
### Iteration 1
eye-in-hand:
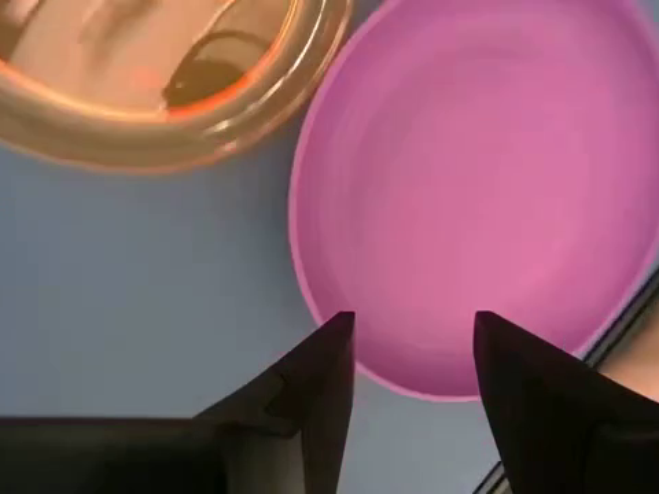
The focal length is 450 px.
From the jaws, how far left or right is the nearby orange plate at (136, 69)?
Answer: About 8.9 cm left, I think.

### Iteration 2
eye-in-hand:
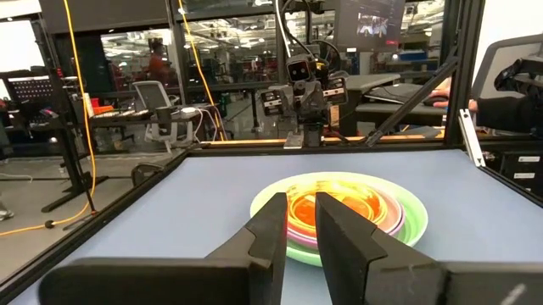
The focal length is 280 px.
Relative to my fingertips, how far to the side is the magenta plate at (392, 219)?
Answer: Something like 14.6 cm right.
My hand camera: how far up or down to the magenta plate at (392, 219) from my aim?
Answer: The magenta plate at (392, 219) is 14.8 cm down.
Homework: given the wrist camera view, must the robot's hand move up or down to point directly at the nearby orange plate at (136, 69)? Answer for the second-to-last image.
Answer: Looks like up.
